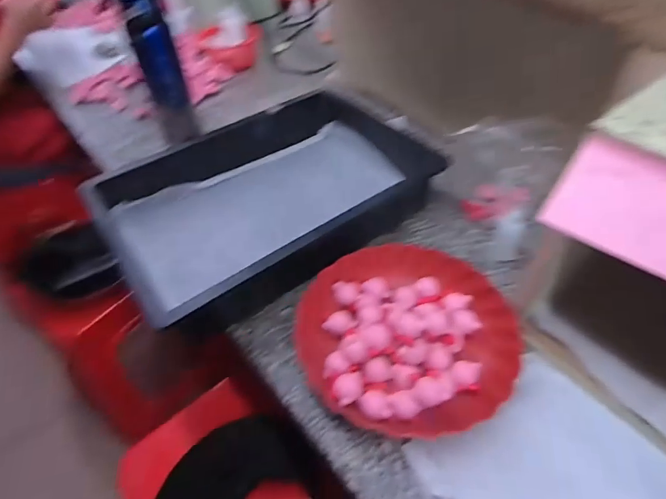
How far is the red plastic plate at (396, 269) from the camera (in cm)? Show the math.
Endpoints: (294, 340), (522, 342)
True size ≈ 26.1 cm
Apparent size = √((522 − 294)² + (342 − 340)²) = 228 px
Focal length ≈ 420 px
Depth = focal length × true size / apparent size = 420 × 26.1 / 228 = 48.1 cm
